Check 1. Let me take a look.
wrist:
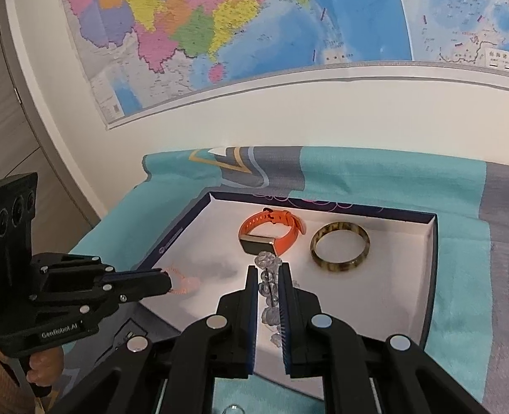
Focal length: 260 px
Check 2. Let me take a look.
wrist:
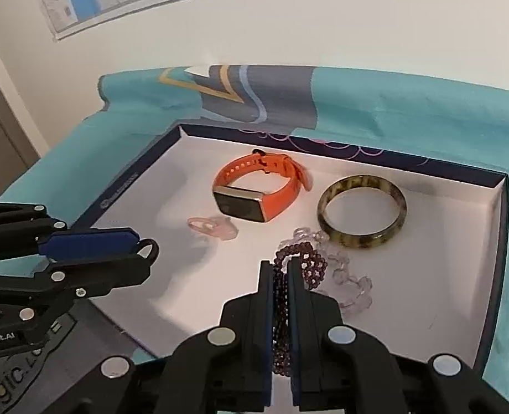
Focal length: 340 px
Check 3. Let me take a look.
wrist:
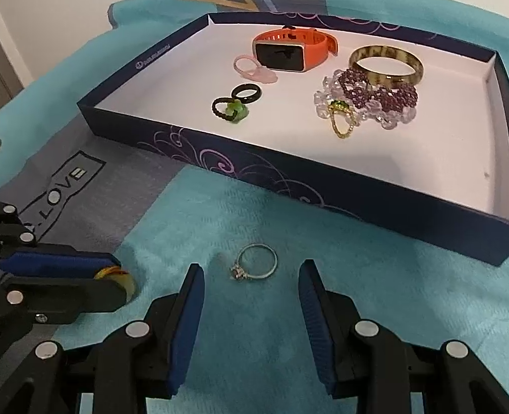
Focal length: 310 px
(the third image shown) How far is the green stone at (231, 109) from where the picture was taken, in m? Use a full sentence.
The estimated depth of the green stone at (231, 109) from the camera is 0.198 m.
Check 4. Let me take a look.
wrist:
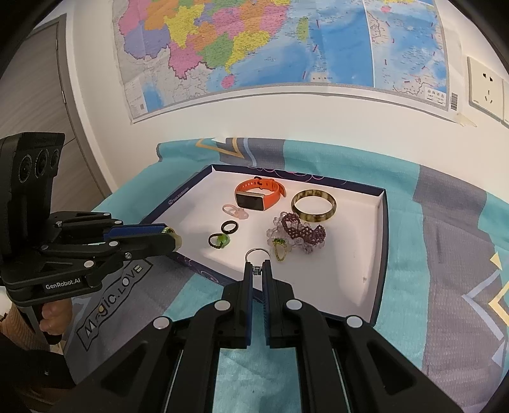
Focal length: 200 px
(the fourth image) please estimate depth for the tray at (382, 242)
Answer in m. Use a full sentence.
Seen from the camera, the tray at (382, 242) lies at a depth of 0.176 m.
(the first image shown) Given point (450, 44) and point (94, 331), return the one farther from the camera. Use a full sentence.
Between point (450, 44) and point (94, 331), the more distant from the lens is point (450, 44).
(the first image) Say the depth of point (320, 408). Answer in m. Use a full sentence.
The camera is separated from point (320, 408) by 0.138 m.
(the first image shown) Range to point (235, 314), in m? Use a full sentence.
The distance between the lens and point (235, 314) is 0.084 m.
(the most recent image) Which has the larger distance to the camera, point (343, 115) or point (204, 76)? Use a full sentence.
Of point (343, 115) and point (204, 76), the more remote from the camera is point (204, 76).
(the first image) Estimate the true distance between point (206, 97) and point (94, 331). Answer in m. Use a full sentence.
distance from point (206, 97) to point (94, 331) is roughly 0.379 m
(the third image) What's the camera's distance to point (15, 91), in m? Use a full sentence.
The range from the camera to point (15, 91) is 1.003 m.
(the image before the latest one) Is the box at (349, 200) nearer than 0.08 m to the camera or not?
No
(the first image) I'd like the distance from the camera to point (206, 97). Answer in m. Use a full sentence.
The camera is separated from point (206, 97) by 0.395 m.
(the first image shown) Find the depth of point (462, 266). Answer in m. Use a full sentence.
Point (462, 266) has a depth from the camera of 0.175 m.
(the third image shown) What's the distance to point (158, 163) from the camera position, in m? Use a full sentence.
The z-distance from the camera to point (158, 163) is 0.193 m.
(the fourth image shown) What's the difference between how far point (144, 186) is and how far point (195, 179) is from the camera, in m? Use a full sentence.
Behind point (195, 179), at a greater camera distance, sits point (144, 186), by 0.088 m.
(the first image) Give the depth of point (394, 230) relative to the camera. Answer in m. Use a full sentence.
Point (394, 230) is at a depth of 0.236 m.
